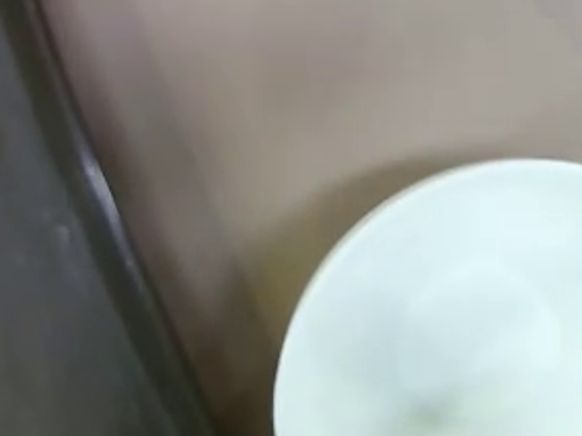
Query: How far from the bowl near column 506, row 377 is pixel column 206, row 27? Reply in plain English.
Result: Straight-line distance, pixel column 206, row 27 to the bowl near column 506, row 377: 4.9 inches.
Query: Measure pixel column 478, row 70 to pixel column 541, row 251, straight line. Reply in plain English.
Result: distance from pixel column 478, row 70 to pixel column 541, row 251 is roughly 2.0 inches
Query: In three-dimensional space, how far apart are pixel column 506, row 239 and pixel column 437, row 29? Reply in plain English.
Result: Measured point to point, pixel column 506, row 239 and pixel column 437, row 29 are 2.3 inches apart.
